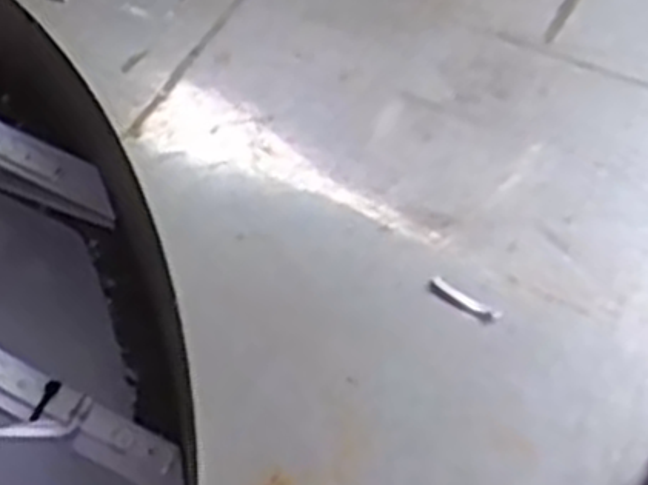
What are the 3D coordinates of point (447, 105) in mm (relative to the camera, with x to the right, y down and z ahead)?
(89, -101, 867)

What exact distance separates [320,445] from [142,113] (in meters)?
0.272

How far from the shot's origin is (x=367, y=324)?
754 millimetres

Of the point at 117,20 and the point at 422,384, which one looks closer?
the point at 422,384

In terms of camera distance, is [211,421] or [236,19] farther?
[236,19]

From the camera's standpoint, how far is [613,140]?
0.874 metres

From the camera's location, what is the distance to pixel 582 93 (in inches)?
34.84

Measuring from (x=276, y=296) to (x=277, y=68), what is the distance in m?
0.214

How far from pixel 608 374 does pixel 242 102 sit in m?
0.310

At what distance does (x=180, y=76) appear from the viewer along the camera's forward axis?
0.855 meters

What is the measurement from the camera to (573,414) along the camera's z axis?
0.744 meters

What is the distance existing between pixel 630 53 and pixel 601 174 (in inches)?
4.38

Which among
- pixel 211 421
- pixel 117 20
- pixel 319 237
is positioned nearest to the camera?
pixel 211 421

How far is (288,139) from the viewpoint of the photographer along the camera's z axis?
834mm

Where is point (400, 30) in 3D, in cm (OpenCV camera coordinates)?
(5.9, -16.6, 91.3)

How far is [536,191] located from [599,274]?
0.074m

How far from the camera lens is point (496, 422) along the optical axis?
73.1cm

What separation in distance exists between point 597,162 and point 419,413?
249 mm

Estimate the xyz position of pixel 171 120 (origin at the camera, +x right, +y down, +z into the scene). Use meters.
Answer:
(-0.109, -0.087, 0.820)

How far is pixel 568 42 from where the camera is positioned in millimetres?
908

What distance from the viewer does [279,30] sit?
35.25 inches

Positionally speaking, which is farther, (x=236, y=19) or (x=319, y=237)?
(x=236, y=19)

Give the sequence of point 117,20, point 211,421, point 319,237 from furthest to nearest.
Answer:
point 117,20, point 319,237, point 211,421
